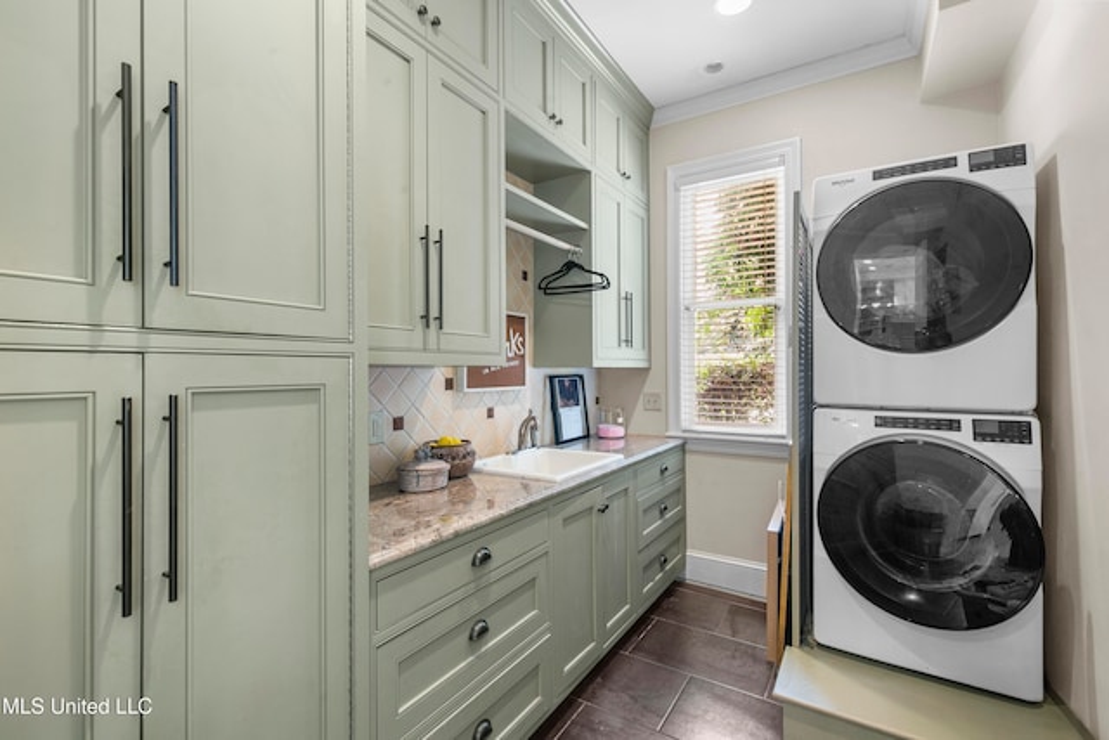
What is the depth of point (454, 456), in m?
2.006
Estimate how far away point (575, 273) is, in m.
2.693
